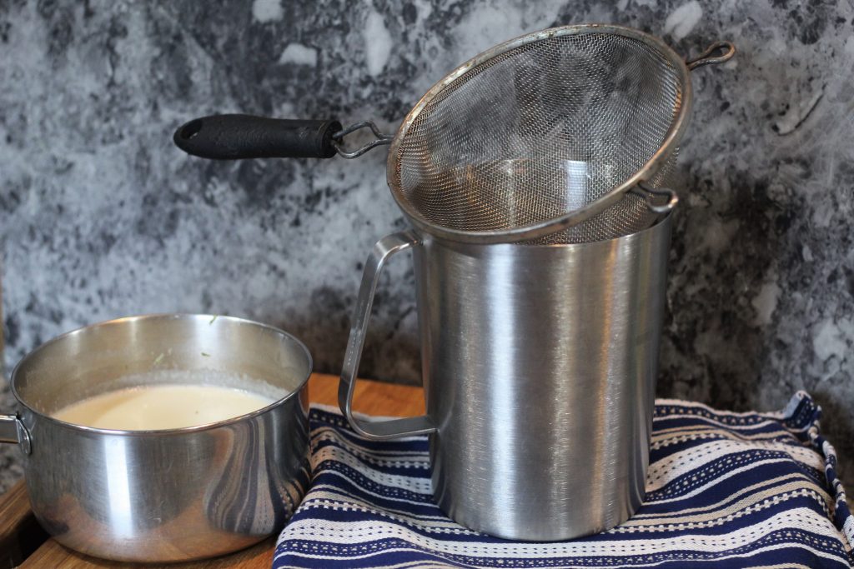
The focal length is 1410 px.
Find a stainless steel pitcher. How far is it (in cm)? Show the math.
Location: (531, 376)
Opposite edges: (513, 246), (552, 537)
Size in pixels = √((552 - 513)² + (537 - 246)²) = 294 px
True size ≈ 16.3 cm
Distance = focal length · true size / size in pixels = 1410 · 16.3 / 294 = 78.2 cm
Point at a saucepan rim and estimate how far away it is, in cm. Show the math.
Location: (173, 430)
Opposite edges: (12, 386), (312, 366)
Size in pixels = √((312 - 12)² + (386 - 366)²) = 301 px
True size ≈ 16.5 cm
Distance = focal length · true size / size in pixels = 1410 · 16.5 / 301 = 77.3 cm
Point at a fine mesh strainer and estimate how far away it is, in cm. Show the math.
Location: (517, 140)
Opposite edges: (183, 148), (683, 122)
Size in pixels = √((683 - 183)² + (148 - 122)²) = 501 px
True size ≈ 29.9 cm
Distance = focal length · true size / size in pixels = 1410 · 29.9 / 501 = 84.1 cm
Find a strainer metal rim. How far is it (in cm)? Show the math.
Location: (573, 213)
Opposite edges: (399, 206), (688, 75)
Size in pixels = √((688 - 399)² + (206 - 75)²) = 317 px
True size ≈ 16.6 cm
Distance = focal length · true size / size in pixels = 1410 · 16.6 / 317 = 73.8 cm
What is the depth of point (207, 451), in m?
0.775
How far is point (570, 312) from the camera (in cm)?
75.2
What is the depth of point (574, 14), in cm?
90.3
